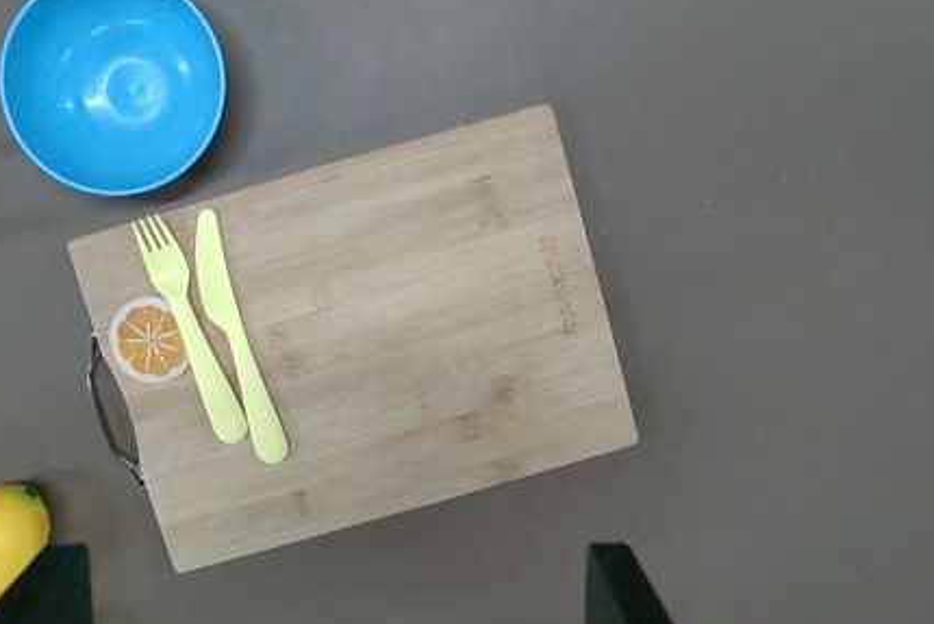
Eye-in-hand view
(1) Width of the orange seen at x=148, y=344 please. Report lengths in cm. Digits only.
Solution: 4.5
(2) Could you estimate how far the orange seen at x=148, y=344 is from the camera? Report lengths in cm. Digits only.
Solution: 54.7
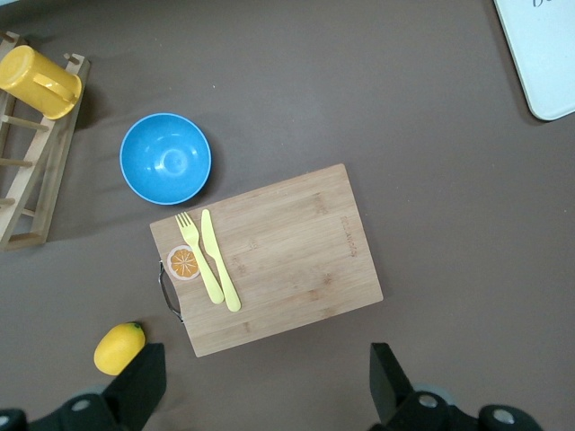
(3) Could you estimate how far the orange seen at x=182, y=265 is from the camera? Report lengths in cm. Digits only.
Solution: 55.8
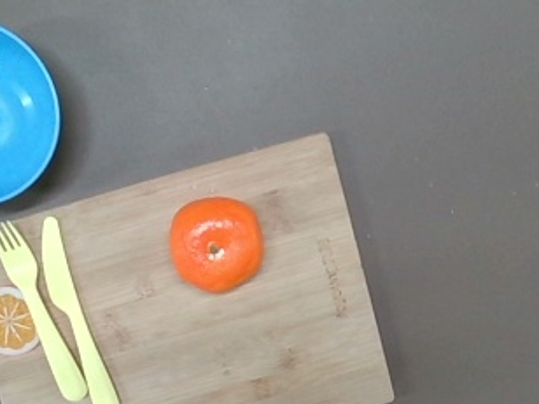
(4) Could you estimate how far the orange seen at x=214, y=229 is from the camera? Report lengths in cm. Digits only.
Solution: 50.0
